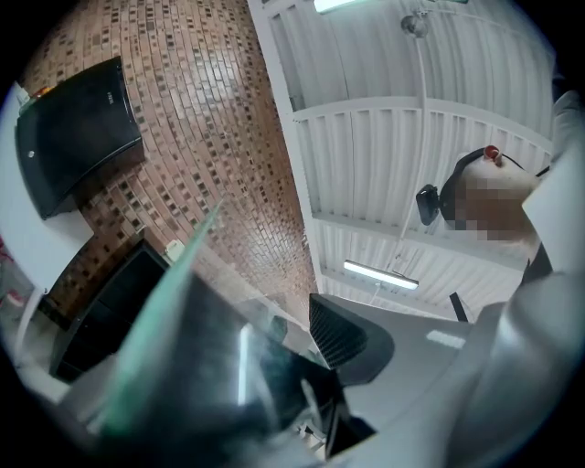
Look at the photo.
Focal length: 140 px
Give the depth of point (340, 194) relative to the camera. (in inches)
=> Approx. 74 inches
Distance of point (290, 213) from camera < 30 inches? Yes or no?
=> No
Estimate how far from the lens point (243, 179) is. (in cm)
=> Approx. 108 centimeters
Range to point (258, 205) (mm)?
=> Approx. 1276 millimeters
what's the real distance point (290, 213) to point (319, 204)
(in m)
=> Approx. 0.72 meters
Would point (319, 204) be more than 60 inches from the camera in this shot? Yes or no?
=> Yes
